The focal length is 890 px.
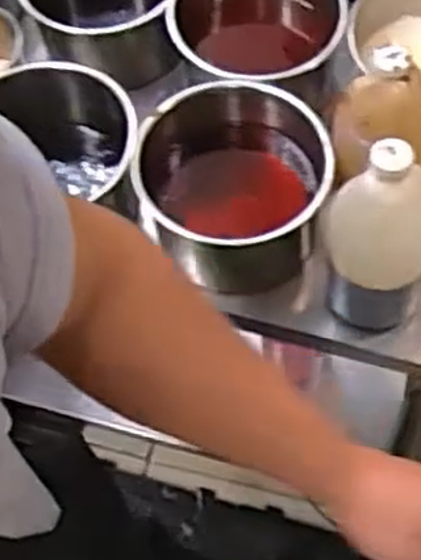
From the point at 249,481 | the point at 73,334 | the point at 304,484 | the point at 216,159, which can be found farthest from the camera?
the point at 249,481

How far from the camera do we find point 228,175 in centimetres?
89.7

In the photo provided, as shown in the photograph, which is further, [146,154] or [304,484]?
[146,154]

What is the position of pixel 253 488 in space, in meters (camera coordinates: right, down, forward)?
(0.074, 0.349, 1.552)

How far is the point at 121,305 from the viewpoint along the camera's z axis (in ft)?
1.694

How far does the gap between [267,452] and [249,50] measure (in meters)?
0.592

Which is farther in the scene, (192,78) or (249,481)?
(249,481)

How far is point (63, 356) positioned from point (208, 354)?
8.6 centimetres

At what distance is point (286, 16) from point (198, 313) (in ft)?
1.839

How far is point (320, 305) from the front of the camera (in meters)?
0.859

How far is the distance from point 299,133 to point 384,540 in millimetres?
404

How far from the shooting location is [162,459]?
1566mm

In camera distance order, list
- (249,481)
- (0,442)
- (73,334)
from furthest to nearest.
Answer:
1. (249,481)
2. (73,334)
3. (0,442)

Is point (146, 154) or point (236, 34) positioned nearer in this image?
point (146, 154)

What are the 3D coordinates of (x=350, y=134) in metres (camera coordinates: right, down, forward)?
(0.121, -0.126, 0.762)

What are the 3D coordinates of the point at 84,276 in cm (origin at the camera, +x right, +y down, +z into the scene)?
(-7.0, -0.3, 51.0)

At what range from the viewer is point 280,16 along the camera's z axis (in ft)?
3.208

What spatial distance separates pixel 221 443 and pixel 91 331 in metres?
0.113

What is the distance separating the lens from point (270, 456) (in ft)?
1.877

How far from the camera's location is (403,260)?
0.727m

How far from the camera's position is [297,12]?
959 millimetres

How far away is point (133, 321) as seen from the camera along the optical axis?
52.0cm

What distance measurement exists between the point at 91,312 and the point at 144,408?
7.8cm
